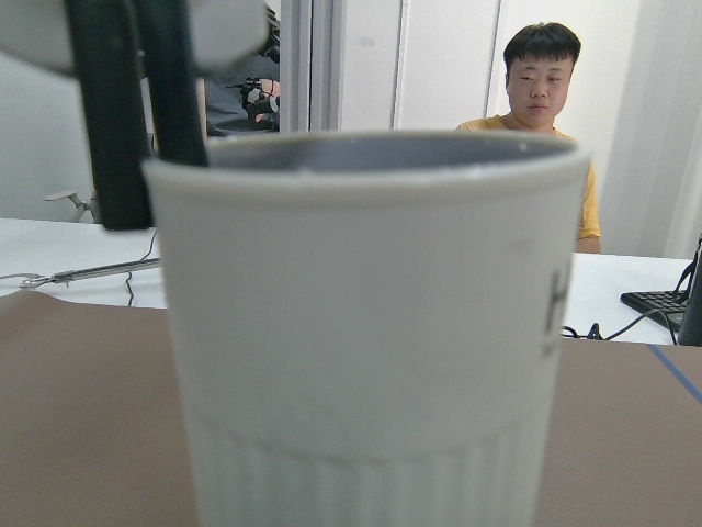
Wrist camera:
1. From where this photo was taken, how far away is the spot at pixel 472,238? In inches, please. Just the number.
5.5
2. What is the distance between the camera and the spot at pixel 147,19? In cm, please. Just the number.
14.0
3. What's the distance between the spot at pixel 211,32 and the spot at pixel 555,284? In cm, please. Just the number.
15.7
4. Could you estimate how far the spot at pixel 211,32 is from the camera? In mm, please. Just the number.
172
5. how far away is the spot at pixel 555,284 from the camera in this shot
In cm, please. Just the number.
20.0
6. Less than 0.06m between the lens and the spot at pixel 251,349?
No.
